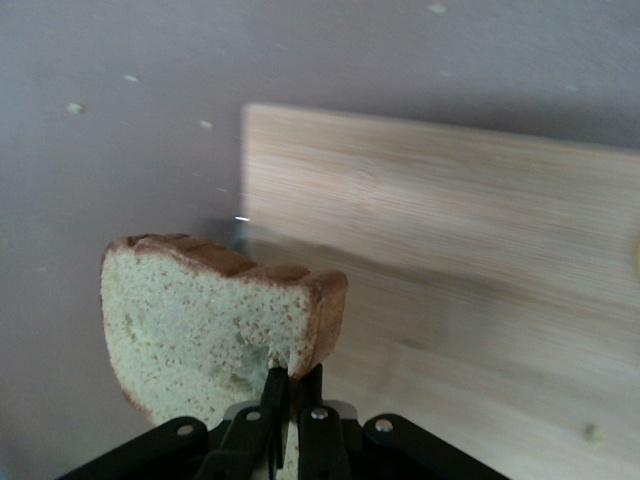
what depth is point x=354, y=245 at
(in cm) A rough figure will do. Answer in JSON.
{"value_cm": 20}
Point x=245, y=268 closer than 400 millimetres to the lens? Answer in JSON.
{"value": true}
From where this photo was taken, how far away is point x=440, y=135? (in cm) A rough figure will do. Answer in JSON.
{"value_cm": 16}
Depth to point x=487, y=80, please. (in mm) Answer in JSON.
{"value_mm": 156}
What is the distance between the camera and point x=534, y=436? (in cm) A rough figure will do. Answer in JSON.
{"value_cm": 18}
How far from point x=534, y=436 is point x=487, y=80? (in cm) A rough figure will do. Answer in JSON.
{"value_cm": 17}
